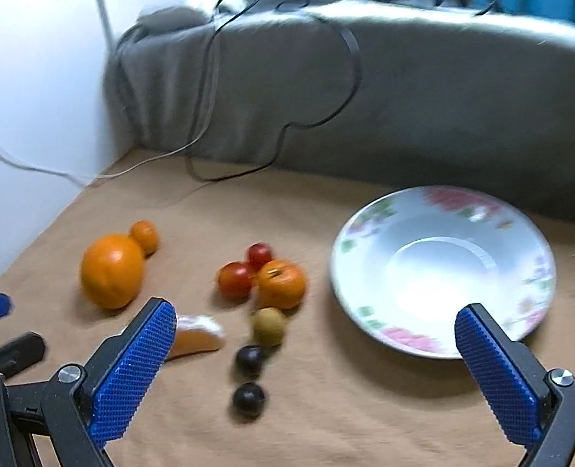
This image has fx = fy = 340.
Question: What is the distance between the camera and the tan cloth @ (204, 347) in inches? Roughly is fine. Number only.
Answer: no tan cloth in view

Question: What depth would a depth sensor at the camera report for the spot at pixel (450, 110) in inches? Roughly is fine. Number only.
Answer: 11

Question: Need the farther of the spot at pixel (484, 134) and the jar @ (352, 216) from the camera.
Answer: not visible

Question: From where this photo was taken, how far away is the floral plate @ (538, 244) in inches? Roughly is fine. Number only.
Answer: 9

